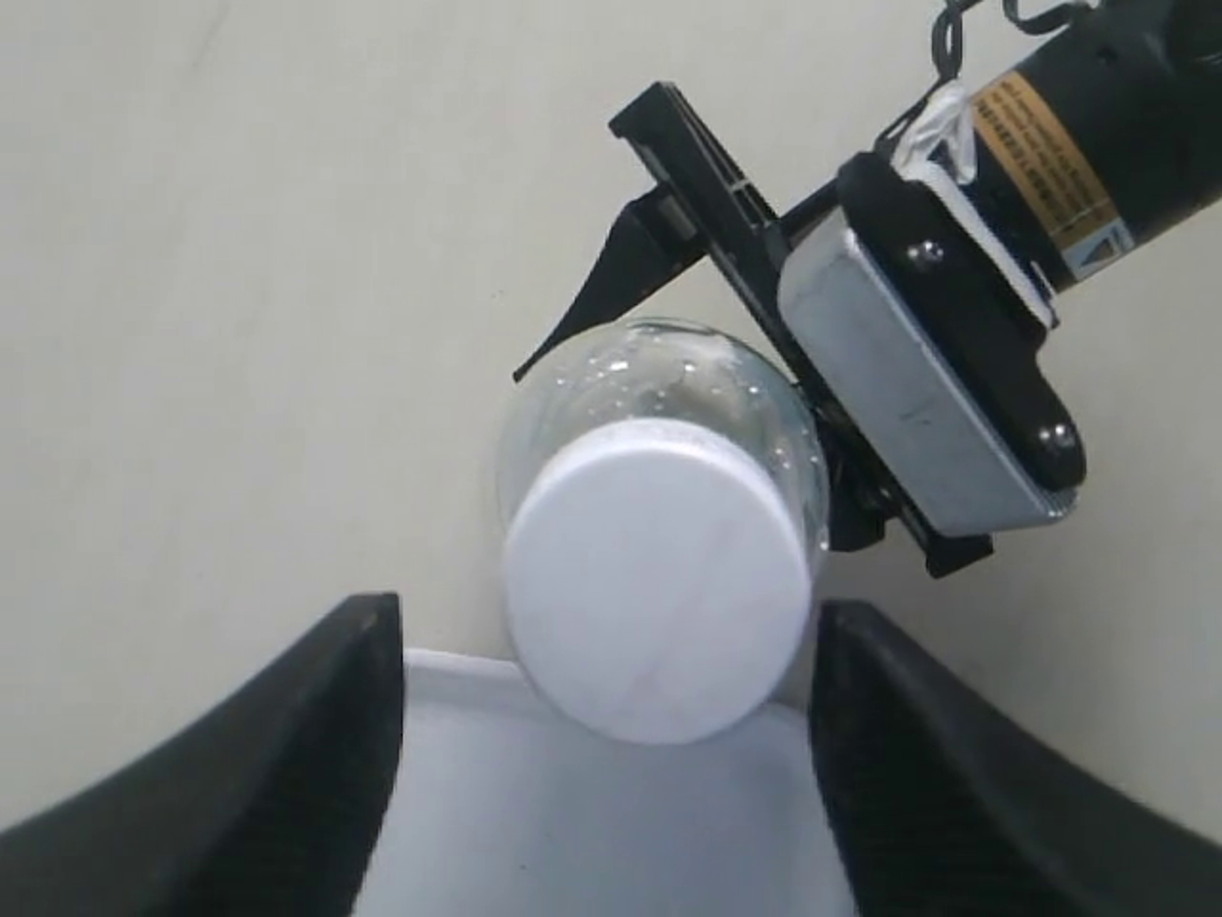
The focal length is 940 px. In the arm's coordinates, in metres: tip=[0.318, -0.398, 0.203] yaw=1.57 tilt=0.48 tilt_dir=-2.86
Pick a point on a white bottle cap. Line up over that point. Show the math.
White bottle cap: pixel (653, 579)
Where the gripper would land: (625, 660)
Offset right in the picture ≈ 0.004 m
Offset up in the picture ≈ 0.011 m
Picture right, in the arm's axes = (cos(yaw), sin(yaw)) = (cos(1.57), sin(1.57)) = (0.001, 1.000)
Picture up, in the arm's axes = (-sin(yaw), cos(yaw)) = (-1.000, 0.001)
Move = offset right × picture right + offset up × picture up = 0.004 × (0.001, 1.000) + 0.011 × (-1.000, 0.001) = (-0.011, 0.004) m
Goal = tip + move = (0.318, -0.398) + (-0.011, 0.004) = (0.307, -0.394) m
Distance to move = √((-0.011)² + 0.004²) = 0.012 m
Lined up before the move (within 0.02 m)? 0.012 < 0.02, so yes
